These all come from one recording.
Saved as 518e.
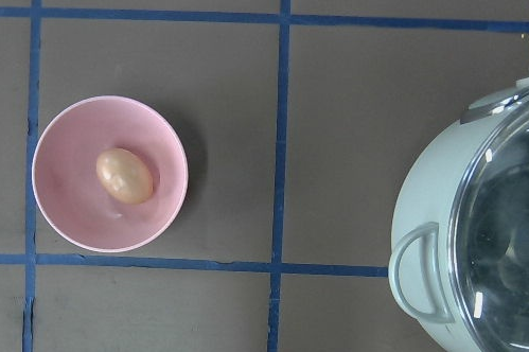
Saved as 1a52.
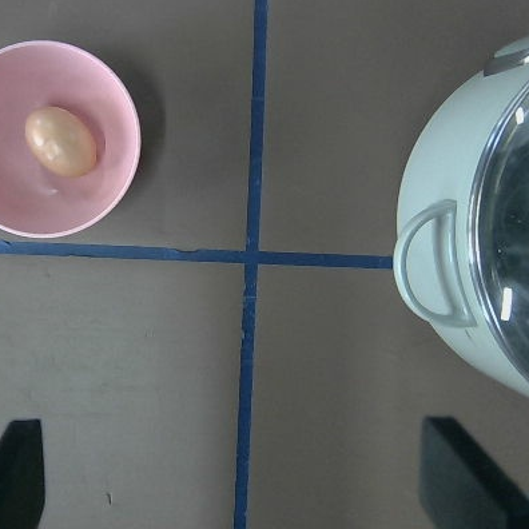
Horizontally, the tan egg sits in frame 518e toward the left.
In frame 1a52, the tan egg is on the left.
